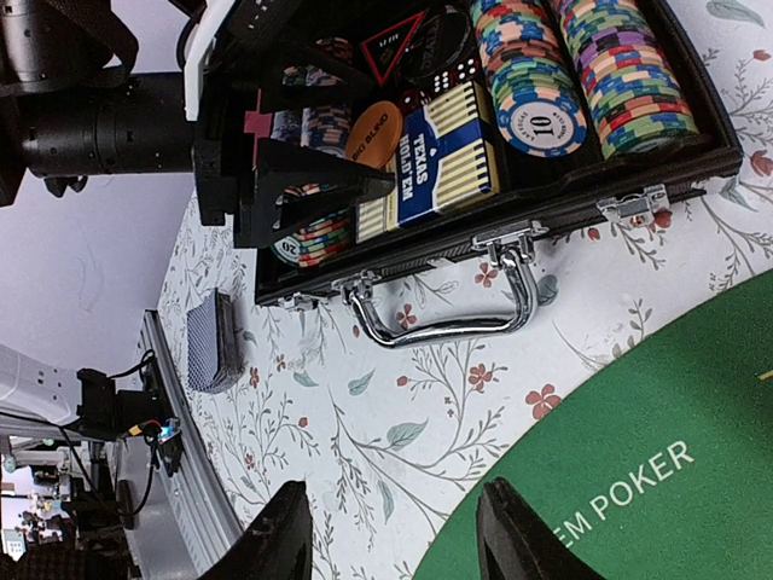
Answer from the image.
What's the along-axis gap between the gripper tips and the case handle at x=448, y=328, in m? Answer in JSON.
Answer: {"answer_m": 0.11}
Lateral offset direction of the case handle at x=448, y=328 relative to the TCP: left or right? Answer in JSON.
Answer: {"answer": "right"}
